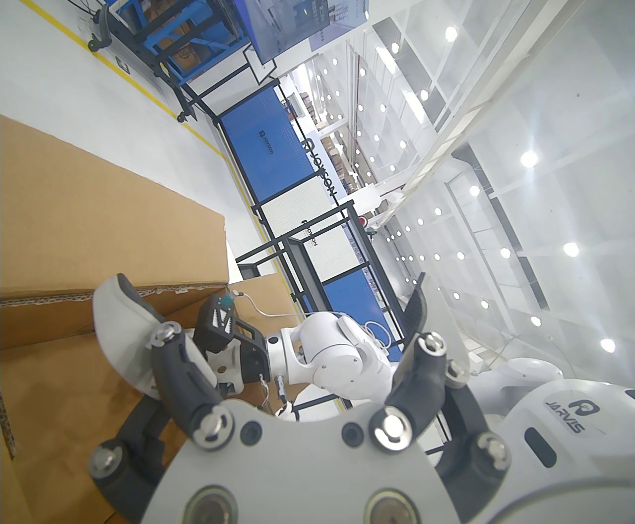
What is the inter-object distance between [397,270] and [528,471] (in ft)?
21.15

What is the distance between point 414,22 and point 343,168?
115.66 inches

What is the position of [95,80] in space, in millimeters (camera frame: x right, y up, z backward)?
(-1362, 1218, -1408)

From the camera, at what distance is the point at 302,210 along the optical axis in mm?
3158

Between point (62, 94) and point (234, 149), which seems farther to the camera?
point (234, 149)

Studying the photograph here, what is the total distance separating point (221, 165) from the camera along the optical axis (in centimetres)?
292.7

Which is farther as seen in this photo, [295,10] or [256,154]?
[256,154]

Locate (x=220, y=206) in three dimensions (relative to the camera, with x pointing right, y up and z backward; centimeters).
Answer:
(-86.1, 61.4, -243.1)

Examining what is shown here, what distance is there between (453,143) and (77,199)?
562.9 cm

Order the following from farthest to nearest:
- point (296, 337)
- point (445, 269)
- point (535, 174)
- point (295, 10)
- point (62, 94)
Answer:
point (445, 269) → point (535, 174) → point (295, 10) → point (62, 94) → point (296, 337)

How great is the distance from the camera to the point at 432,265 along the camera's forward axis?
6.31 metres

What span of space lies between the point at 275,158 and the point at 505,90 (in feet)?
12.54

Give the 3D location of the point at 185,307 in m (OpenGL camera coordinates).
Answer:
(-0.202, -0.071, -0.402)

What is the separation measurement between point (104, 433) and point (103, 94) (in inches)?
81.68

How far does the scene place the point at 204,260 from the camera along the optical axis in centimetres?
34.2

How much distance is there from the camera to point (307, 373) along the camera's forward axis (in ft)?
1.04

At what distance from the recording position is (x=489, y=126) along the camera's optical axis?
12.942ft

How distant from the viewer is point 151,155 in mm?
1693

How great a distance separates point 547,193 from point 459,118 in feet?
6.15

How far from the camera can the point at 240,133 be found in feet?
10.88

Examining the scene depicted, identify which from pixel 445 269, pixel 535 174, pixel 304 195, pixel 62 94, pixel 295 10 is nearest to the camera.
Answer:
pixel 62 94

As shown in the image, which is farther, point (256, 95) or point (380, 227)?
point (380, 227)

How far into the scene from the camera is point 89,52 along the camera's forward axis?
4.678ft
